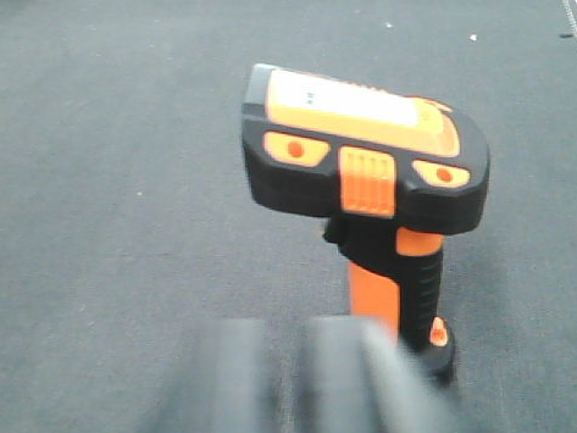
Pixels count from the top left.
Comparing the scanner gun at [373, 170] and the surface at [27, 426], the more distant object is the surface at [27, 426].
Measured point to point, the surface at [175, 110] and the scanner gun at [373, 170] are 40.1 centimetres apart.
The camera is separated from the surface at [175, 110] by 59.4 centimetres.
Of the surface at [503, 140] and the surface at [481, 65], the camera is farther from the surface at [481, 65].
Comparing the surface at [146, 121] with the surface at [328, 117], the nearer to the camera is the surface at [328, 117].
